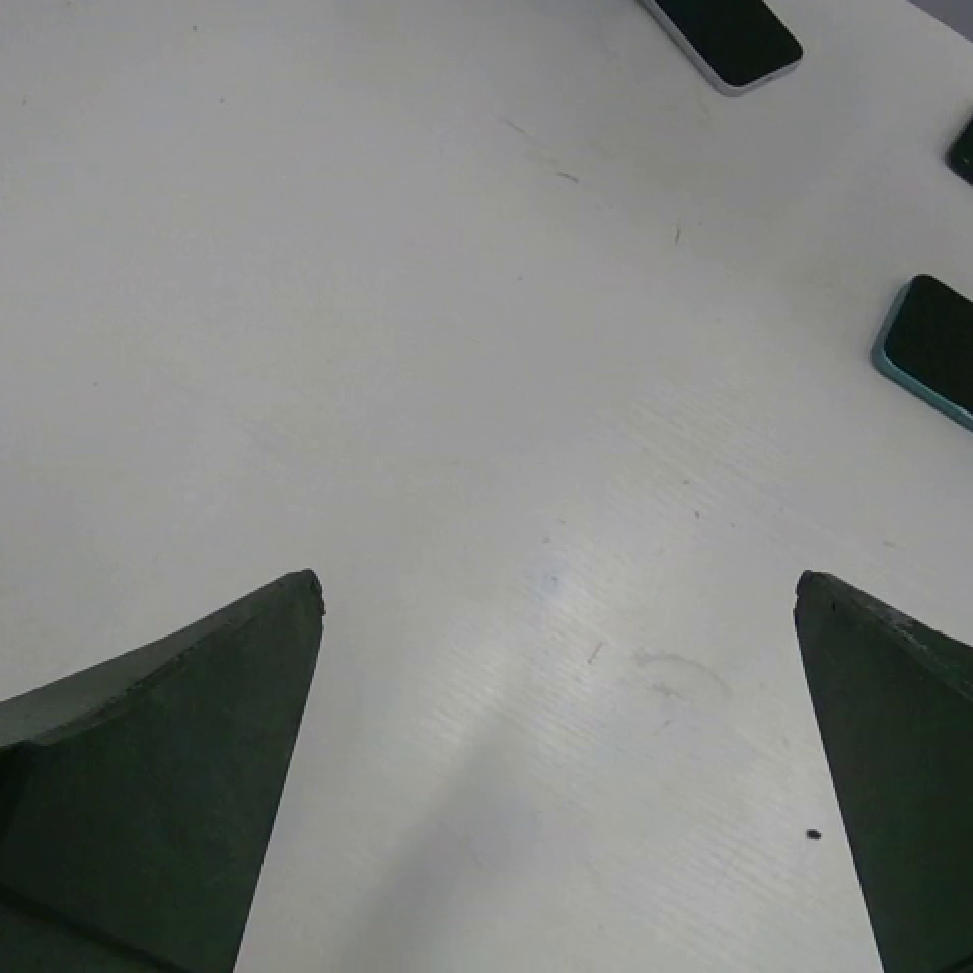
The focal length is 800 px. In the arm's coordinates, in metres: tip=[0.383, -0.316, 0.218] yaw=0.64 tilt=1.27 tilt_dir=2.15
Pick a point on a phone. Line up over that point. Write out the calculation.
Phone: pixel (947, 349)
Where the gripper would land: (461, 715)
Gap right in the image ≈ 0.254 m
Gap up in the image ≈ 0.199 m
Image right, in the arm's axes = (cos(yaw), sin(yaw)) = (cos(0.64), sin(0.64)) = (0.802, 0.597)
Image up, in the arm's axes = (-sin(yaw), cos(yaw)) = (-0.597, 0.802)
Move = gap right × image right + gap up × image up = 0.254 × (0.802, 0.597) + 0.199 × (-0.597, 0.802) = (0.085, 0.311) m
Goal = tip + move = (0.383, -0.316) + (0.085, 0.311) = (0.468, -0.005) m
Distance to move = √(0.085² + 0.311²) = 0.322 m
Already lined up (within 0.02 m)? 0.322 ≥ 0.02, so no
